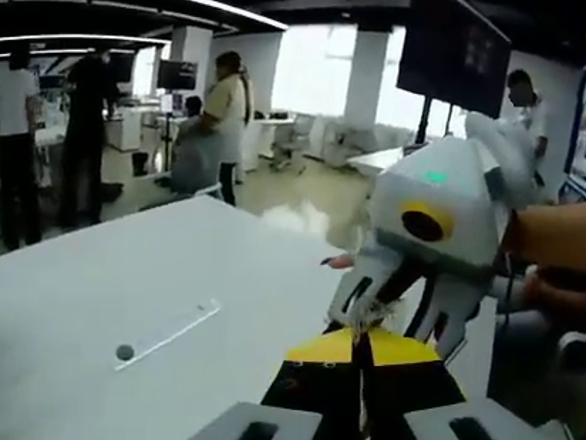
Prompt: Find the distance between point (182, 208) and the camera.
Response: 115.5 cm or so.

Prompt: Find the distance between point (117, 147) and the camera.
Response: 503.2 cm or so.

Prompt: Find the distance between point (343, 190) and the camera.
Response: 429.4 cm or so.

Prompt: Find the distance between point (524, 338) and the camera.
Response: 79.9 cm or so.

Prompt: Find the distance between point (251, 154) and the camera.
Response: 462.8 cm or so.

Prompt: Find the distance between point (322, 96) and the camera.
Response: 513.4 cm or so.

